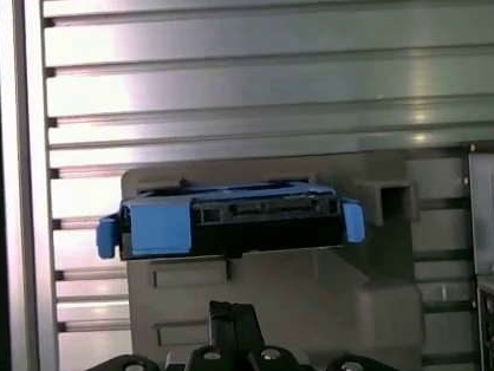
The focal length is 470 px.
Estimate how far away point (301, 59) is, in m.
0.36
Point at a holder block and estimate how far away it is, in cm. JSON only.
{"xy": [300, 304], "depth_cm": 35.2}
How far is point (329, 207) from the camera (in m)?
0.21
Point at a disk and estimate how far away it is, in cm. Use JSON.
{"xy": [228, 222], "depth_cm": 20.8}
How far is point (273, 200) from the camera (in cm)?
21.1
